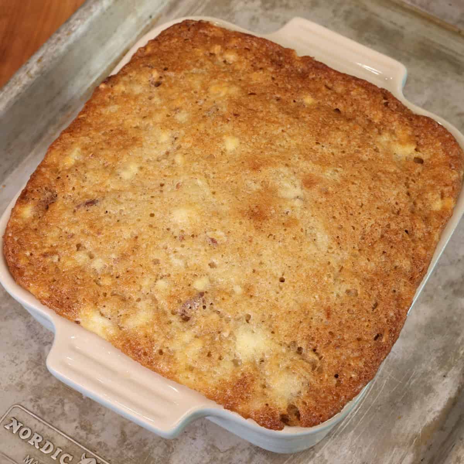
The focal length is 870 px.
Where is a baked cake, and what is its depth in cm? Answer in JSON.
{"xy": [237, 222], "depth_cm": 43.1}
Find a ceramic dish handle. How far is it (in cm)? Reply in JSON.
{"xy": [122, 381], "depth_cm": 41.6}
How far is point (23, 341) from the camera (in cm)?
49.3
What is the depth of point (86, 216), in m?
0.435
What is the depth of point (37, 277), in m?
0.426
